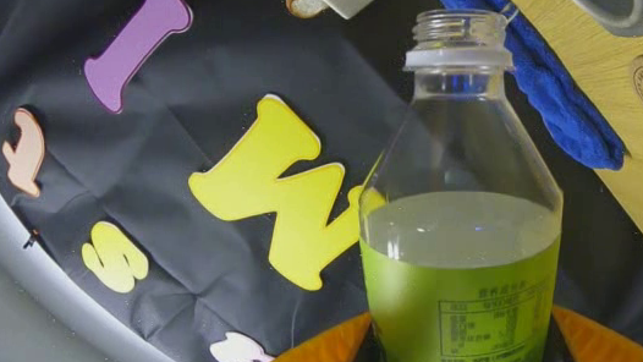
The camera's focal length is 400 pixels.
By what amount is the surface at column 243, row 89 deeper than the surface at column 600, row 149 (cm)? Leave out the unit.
27.0
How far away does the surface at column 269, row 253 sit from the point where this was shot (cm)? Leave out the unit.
75.8
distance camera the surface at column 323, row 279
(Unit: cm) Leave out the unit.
75.1
